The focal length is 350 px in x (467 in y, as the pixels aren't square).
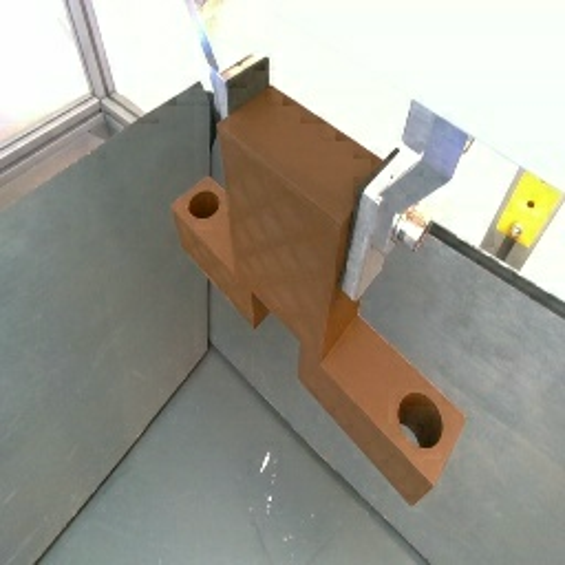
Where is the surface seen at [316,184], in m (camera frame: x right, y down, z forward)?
(0.014, -0.027, 0.122)

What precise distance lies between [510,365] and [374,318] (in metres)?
0.115

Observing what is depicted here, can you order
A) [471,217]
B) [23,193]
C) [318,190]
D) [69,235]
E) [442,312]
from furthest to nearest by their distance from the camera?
[23,193] > [471,217] > [69,235] > [442,312] > [318,190]

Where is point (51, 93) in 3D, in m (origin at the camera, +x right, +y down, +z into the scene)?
(-0.439, -0.282, 0.671)

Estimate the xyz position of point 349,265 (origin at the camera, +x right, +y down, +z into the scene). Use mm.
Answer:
(27, -5, 127)

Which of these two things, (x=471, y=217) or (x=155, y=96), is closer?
(x=471, y=217)

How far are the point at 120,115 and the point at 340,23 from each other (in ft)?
2.443

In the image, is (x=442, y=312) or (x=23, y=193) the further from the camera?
(x=23, y=193)

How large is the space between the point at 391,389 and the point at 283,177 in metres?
0.094

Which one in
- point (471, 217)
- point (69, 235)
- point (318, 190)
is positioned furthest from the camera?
point (471, 217)

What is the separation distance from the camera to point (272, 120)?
141mm

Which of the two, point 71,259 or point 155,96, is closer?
point 71,259

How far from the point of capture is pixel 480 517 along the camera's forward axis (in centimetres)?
29.5

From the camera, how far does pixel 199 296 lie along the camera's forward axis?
0.411 m

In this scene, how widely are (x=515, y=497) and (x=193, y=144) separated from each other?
411mm

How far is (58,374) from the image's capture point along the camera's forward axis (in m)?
0.320

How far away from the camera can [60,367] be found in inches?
12.65

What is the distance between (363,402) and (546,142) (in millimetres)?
117

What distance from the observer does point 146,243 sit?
37.3cm

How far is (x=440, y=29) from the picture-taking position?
0.063 m

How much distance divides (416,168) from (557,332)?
0.258m

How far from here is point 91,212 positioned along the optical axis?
0.340m

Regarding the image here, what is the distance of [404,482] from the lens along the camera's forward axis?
0.522 feet
